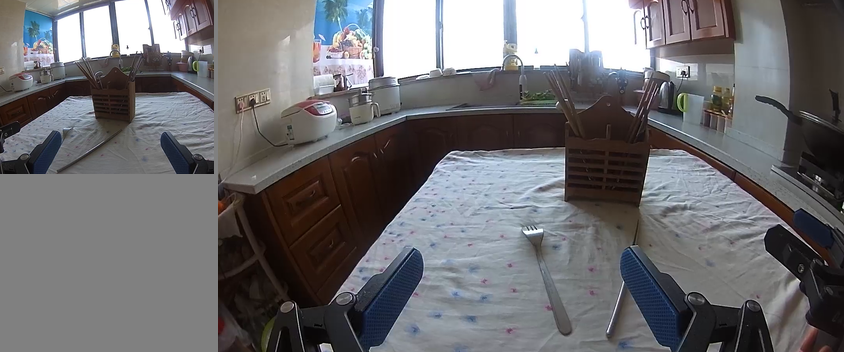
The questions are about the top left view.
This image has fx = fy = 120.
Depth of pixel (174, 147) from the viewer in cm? 7.3
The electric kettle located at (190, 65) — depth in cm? 122.3
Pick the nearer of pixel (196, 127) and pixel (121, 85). pixel (196, 127)
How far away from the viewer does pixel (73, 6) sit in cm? 210.7
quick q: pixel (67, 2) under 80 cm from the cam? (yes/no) no
